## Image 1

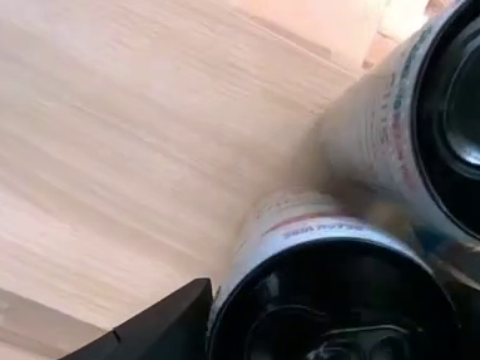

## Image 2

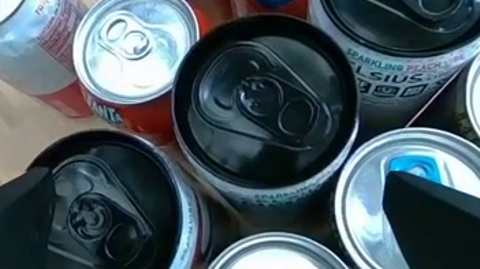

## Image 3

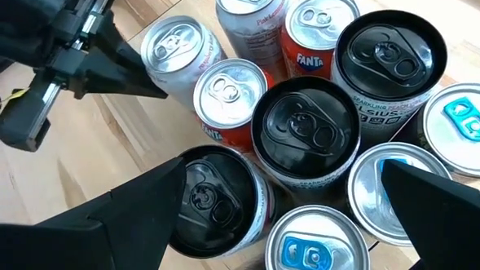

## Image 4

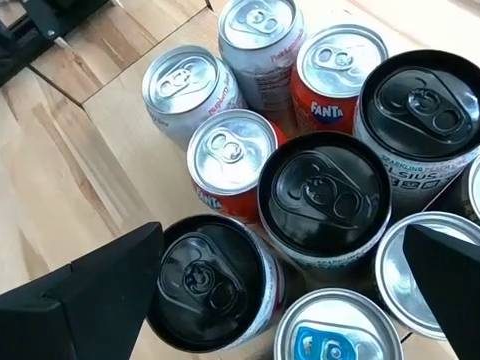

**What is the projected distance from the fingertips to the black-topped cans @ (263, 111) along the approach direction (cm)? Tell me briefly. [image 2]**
Something like 2.7 cm.

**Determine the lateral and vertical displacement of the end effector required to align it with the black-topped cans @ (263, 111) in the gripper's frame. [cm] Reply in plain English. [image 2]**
1.1 cm to the right and 0.9 cm up to line up with the black-topped cans @ (263, 111).

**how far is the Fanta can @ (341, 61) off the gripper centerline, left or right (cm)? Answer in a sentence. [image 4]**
I'd say 3.7 cm to the right.

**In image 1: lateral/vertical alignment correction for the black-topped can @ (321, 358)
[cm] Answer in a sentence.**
Move 0.6 cm to the left and 0.1 cm down to align with the black-topped can @ (321, 358).

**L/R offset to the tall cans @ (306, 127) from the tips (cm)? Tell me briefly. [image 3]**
Approximately 1.0 cm to the right.

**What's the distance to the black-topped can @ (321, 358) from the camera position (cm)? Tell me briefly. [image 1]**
Approximately 8.6 cm.

